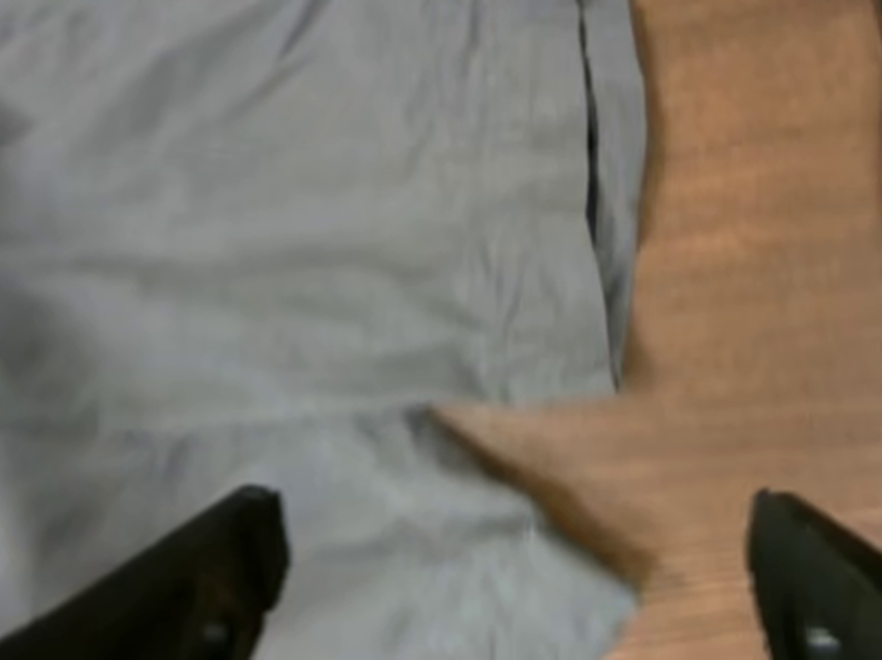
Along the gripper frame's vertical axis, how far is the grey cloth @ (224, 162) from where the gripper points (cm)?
Go 4.7 centimetres down.
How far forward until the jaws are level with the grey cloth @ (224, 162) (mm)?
About 319 millimetres along the axis.
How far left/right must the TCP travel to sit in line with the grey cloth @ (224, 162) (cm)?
Probably 16.7 centimetres left.
